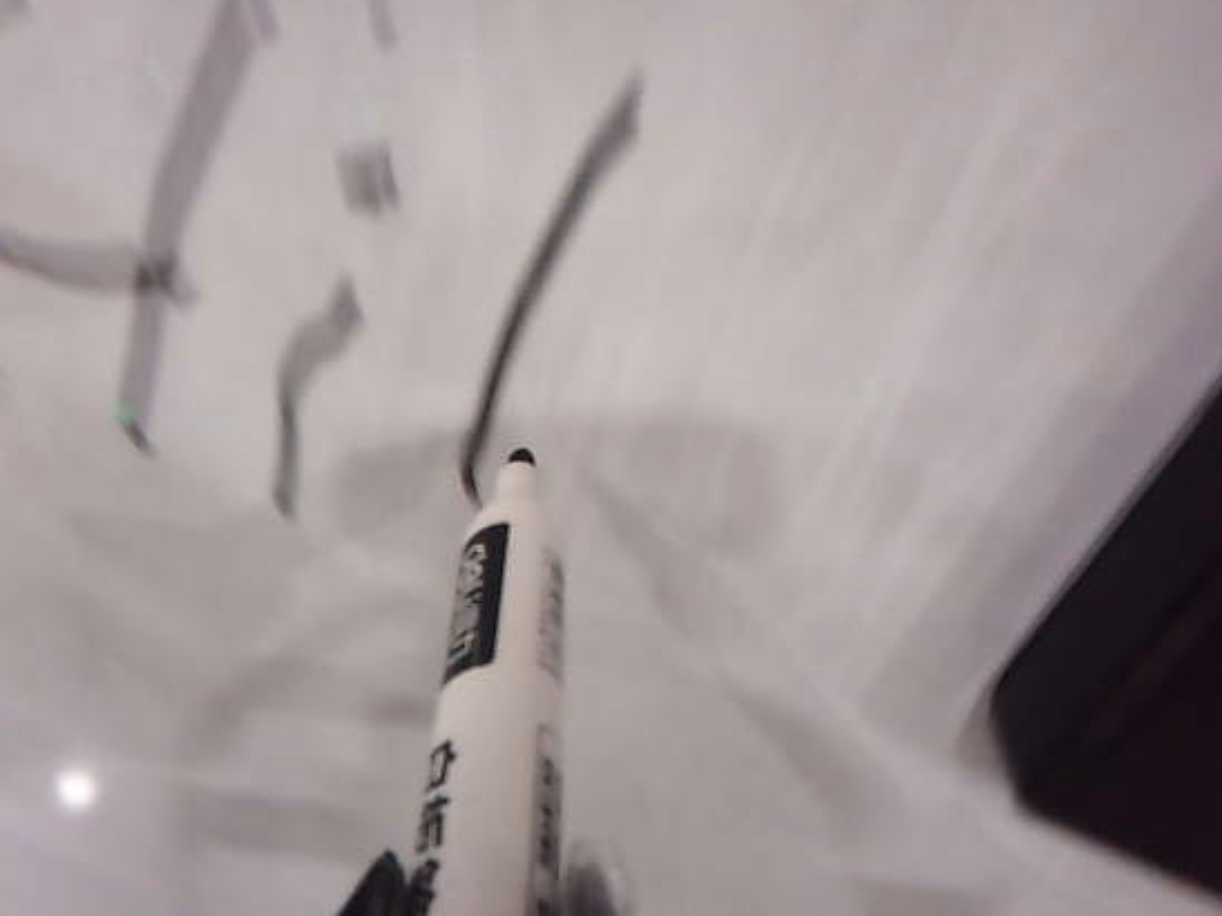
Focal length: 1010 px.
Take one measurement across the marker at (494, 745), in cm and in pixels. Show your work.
Real span ≈ 1.4 cm
Endpoints: (431, 744), (556, 746)
Span in the image = √((556 − 431)² + (746 − 744)²) = 125 px
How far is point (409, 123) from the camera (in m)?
0.164
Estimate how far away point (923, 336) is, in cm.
16.3
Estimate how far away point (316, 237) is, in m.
0.176
